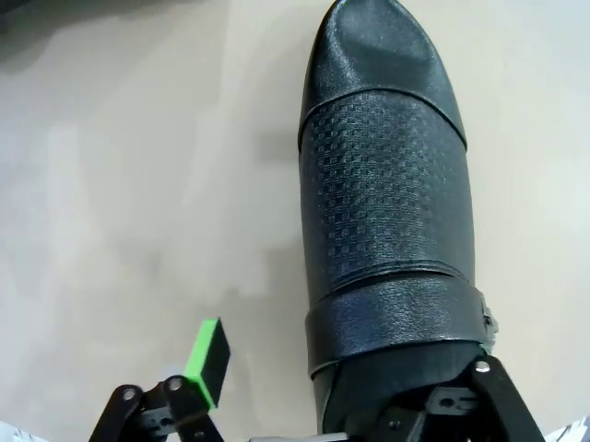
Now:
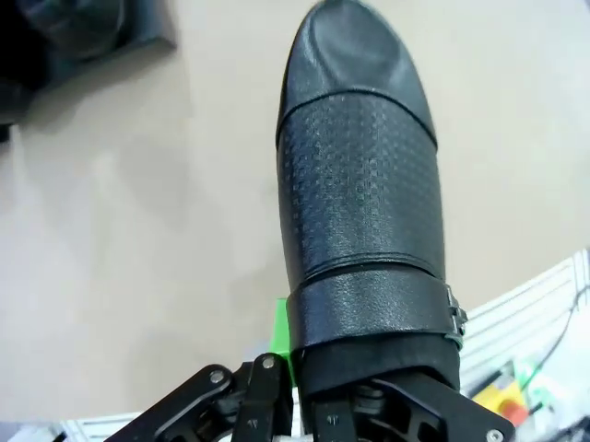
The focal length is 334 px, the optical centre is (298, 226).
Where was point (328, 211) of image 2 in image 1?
moved
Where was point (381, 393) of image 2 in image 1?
on the gripper
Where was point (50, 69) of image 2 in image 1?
out of view
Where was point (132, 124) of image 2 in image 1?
[113, 89]
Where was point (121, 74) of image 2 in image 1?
[122, 1]
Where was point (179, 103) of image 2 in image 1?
[195, 74]
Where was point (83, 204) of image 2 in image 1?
[26, 193]
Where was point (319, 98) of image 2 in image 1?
moved
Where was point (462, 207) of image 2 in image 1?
[541, 351]
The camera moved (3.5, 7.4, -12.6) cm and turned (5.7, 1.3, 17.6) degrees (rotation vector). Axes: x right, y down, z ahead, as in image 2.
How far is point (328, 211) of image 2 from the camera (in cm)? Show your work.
Match in image 1: it moved, so can't triangulate
Depth: about 11.5 cm
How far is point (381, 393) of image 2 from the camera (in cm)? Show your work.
Match in image 1: it moves with the camera, so can't triangulate
Depth: about 8.8 cm
